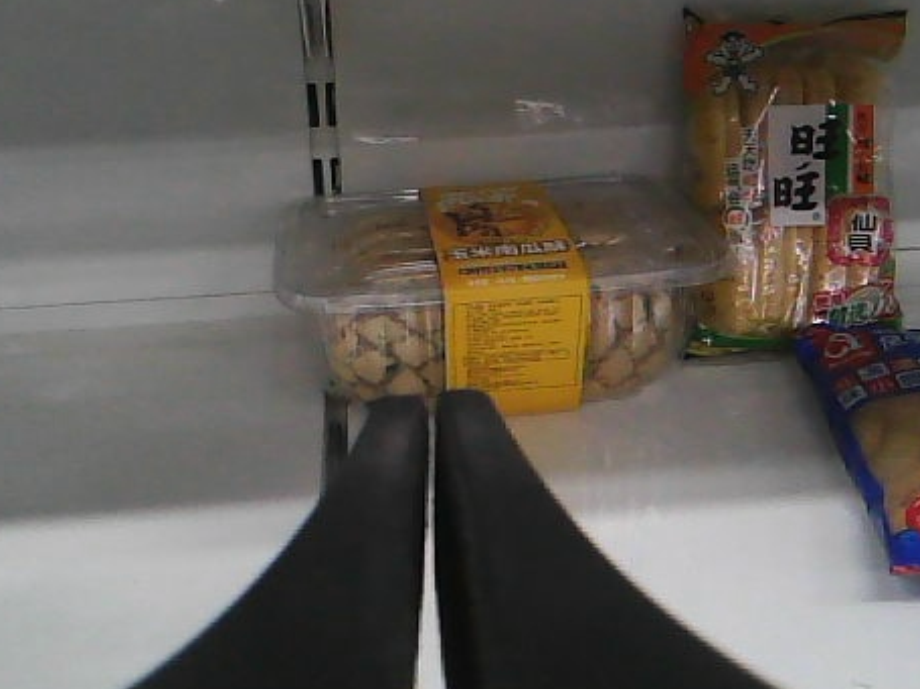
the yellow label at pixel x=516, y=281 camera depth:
50 centimeters.
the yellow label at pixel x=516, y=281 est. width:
7 centimeters.
